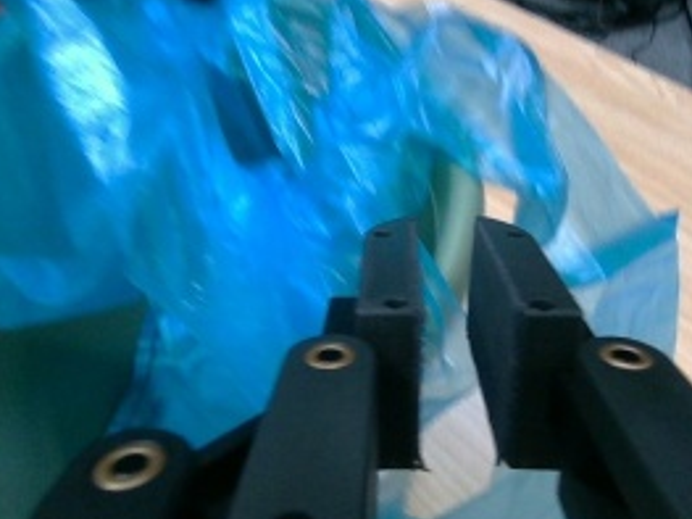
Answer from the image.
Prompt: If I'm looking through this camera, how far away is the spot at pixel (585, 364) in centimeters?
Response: 6.5 cm

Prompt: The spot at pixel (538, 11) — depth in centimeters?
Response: 160.4 cm

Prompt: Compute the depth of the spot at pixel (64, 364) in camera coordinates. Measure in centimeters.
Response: 27.3 cm

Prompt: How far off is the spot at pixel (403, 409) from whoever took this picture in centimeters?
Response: 7.4 cm

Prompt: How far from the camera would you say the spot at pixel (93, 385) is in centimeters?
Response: 28.9 cm

